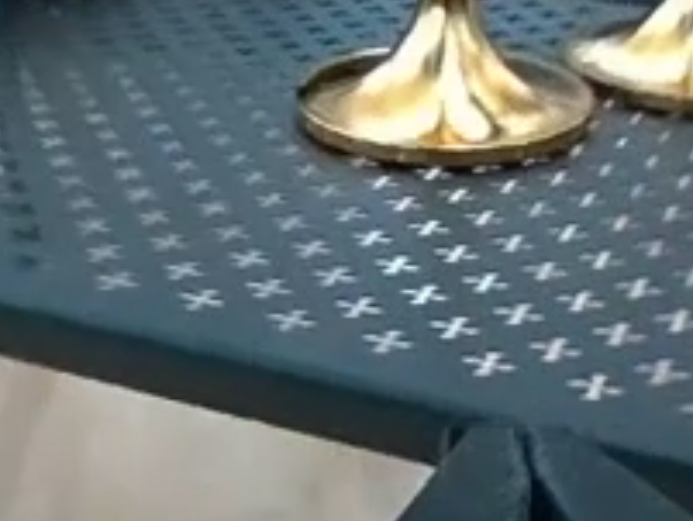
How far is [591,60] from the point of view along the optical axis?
0.886 feet

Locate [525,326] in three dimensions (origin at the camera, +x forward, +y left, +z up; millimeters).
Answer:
(173, -28, -10)

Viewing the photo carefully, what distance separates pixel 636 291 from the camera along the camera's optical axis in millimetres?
181

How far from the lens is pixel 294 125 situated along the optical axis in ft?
0.815

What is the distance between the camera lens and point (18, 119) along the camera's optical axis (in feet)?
0.828

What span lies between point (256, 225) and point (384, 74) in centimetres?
5.7

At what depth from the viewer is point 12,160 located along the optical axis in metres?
0.232

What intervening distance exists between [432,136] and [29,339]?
91 millimetres

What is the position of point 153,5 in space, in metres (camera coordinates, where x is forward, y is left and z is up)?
(0.336, 0.056, 0.075)

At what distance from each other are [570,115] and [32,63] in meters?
0.137

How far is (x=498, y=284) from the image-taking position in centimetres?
18.5

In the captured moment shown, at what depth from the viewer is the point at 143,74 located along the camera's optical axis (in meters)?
0.279

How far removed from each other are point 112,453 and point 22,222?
0.588ft

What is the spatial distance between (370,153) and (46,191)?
0.064 metres

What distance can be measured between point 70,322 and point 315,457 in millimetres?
200

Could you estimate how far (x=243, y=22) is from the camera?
1.045 feet

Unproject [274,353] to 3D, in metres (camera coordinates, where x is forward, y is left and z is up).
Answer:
(0.167, 0.010, -0.014)

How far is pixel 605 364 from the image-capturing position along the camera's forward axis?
0.533ft
